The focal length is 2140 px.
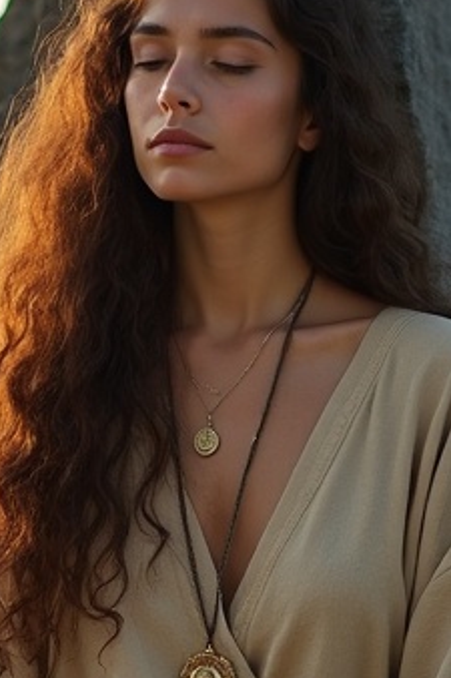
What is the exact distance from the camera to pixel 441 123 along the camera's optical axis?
194 inches

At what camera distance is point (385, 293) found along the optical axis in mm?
4180

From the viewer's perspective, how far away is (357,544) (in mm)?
3814

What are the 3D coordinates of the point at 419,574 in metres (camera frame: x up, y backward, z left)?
(-0.42, -3.83, -0.35)

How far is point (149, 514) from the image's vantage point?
13.2 ft

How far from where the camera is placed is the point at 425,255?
169 inches

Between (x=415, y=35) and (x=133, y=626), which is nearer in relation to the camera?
(x=133, y=626)

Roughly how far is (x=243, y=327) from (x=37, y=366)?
1.38 feet

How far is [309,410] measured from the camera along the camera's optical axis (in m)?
4.06

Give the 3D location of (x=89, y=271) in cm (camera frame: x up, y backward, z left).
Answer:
(13, -430, 27)

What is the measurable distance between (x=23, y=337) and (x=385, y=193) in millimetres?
787

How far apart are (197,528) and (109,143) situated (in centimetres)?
90

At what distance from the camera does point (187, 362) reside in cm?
425

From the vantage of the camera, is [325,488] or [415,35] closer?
[325,488]

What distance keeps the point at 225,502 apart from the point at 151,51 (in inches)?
35.3

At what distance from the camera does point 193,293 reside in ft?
14.2

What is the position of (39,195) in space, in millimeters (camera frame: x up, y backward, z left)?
(301, -4529, 392)

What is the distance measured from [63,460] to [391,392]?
0.65m

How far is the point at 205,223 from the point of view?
14.0ft

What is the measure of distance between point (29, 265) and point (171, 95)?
1.95 feet
